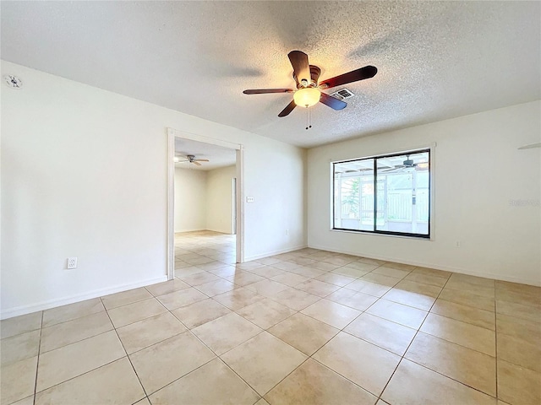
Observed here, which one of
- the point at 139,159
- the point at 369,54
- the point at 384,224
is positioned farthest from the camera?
the point at 384,224

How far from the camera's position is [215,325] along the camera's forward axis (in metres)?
2.05

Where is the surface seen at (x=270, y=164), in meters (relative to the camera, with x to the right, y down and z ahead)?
(-0.01, -0.81, 4.75)

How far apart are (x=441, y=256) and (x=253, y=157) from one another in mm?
3801

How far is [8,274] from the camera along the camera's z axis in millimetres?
2191

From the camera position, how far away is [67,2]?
155 centimetres

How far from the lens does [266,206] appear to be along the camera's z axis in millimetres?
4676

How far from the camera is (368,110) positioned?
128 inches

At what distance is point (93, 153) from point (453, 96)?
459 cm

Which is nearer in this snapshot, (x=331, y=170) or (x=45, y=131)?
(x=45, y=131)

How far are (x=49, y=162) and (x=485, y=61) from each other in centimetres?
460

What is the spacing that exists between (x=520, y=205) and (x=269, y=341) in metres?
3.93

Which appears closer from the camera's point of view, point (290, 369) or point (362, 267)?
point (290, 369)

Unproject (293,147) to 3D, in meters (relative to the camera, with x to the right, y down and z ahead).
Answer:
(0.56, -1.34, 5.31)

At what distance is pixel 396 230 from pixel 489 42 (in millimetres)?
3452

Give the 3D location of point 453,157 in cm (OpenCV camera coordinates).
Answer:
(301, -74, 361)

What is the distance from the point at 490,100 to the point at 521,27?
161cm

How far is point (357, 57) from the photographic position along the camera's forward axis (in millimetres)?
2059

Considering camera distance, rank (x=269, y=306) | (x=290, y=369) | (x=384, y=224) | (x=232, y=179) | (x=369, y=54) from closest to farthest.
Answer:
1. (x=290, y=369)
2. (x=369, y=54)
3. (x=269, y=306)
4. (x=384, y=224)
5. (x=232, y=179)

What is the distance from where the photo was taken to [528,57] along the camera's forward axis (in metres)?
2.07

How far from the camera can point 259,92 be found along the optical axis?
216 centimetres

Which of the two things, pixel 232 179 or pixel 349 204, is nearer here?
pixel 349 204

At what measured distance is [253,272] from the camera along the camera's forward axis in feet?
11.9
